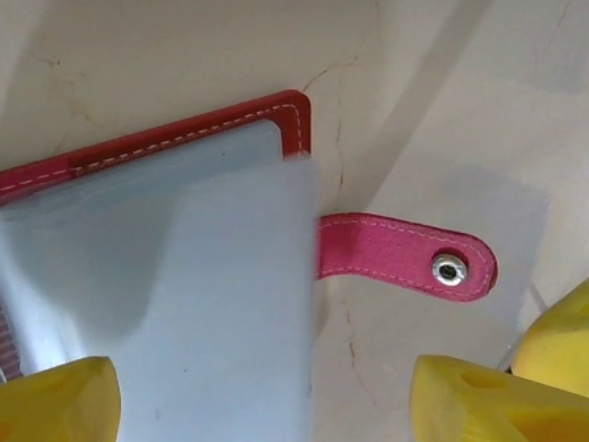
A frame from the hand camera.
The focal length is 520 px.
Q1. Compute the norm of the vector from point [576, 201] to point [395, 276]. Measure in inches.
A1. 8.4 inches.

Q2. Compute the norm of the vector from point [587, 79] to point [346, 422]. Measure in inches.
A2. 7.7 inches.

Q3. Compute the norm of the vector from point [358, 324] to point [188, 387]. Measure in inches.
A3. 3.1 inches.

